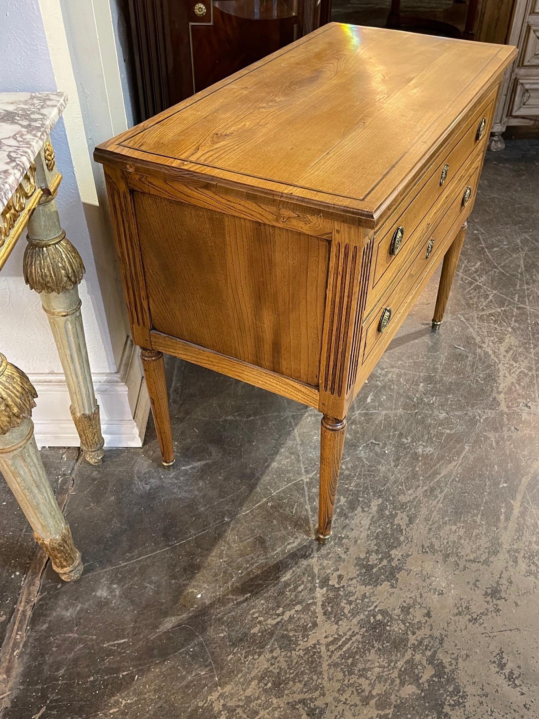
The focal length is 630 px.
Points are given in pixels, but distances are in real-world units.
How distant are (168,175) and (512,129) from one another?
3000mm

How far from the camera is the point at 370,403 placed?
193cm

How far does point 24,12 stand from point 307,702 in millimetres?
1426

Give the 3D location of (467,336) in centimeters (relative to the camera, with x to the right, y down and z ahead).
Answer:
(68, -8, 218)

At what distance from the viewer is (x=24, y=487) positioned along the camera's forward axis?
1.18 metres

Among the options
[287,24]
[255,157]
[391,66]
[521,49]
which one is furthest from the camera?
[521,49]

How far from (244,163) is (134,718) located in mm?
1061

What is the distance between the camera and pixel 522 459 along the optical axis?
5.74 ft

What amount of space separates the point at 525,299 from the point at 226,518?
4.73 ft

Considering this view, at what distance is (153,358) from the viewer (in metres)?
1.49

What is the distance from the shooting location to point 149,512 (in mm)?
1597

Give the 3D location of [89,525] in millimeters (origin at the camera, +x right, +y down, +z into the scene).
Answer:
(-447, 411, 1566)

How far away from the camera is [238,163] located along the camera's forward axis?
112 centimetres

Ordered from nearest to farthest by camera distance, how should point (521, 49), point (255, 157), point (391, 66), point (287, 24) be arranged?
point (255, 157) → point (391, 66) → point (287, 24) → point (521, 49)

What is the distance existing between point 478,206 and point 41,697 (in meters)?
2.54

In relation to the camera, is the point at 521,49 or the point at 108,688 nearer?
the point at 108,688

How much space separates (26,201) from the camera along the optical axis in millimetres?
1111

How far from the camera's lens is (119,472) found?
1.70 metres

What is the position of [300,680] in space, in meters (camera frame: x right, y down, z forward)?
(0.06, 0.65, 1.28)

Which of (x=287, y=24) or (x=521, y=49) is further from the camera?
(x=521, y=49)

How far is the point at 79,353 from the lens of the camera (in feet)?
4.80

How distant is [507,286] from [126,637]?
183cm

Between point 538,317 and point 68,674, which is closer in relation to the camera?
point 68,674
